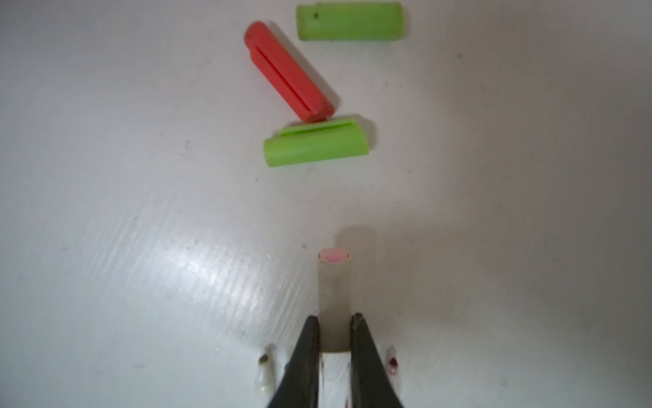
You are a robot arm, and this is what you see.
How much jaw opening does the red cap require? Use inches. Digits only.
0.5

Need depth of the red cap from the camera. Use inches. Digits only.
3.4

